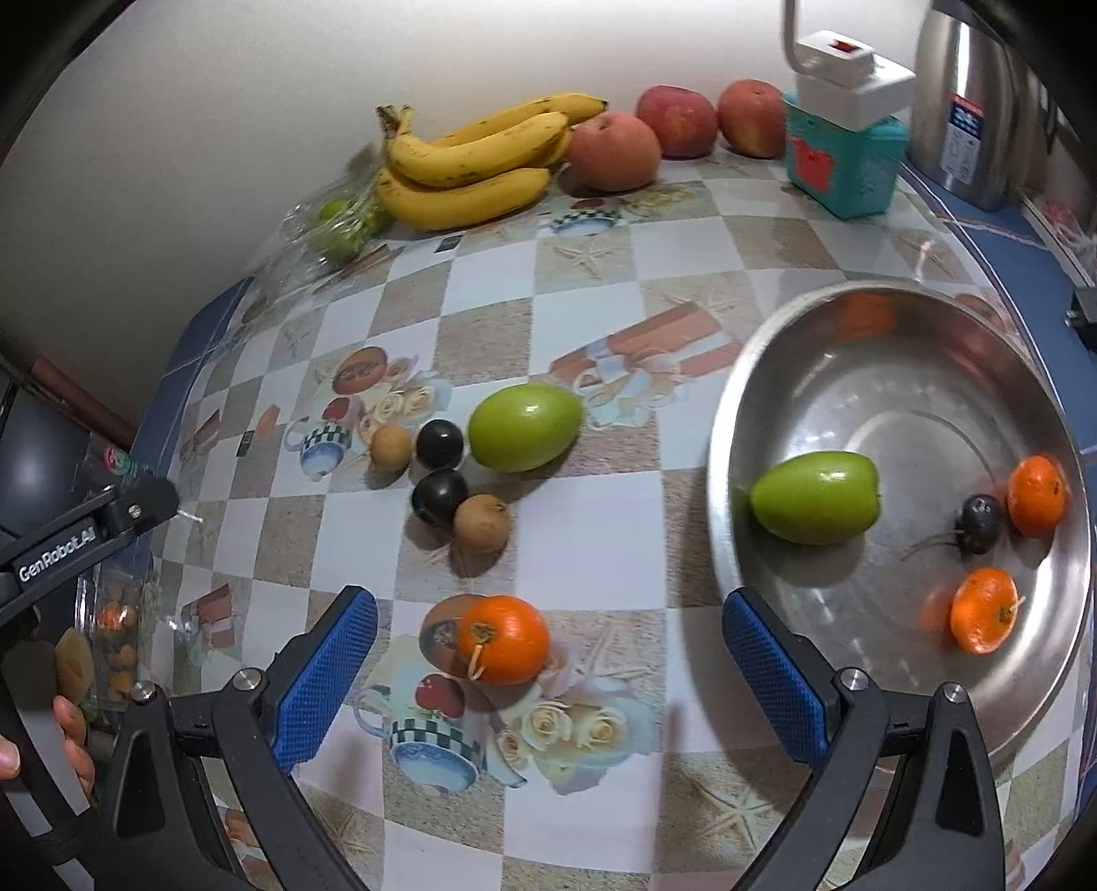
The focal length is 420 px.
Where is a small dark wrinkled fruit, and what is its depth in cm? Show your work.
Position in the image: (439, 493)
Edges: (425, 521), (453, 470)
Apparent size = sqrt((453 - 425)^2 + (521 - 470)^2) = 58 px
Actual size ≈ 2.8 cm
Depth = focal length * actual size / apparent size = 420 * 2.8 / 58 = 20.3 cm
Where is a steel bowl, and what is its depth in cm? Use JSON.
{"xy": [889, 372], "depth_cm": 16.2}
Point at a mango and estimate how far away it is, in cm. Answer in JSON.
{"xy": [816, 496], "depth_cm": 13.0}
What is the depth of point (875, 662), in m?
0.122
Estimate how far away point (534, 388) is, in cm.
18.6
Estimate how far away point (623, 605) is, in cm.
16.7
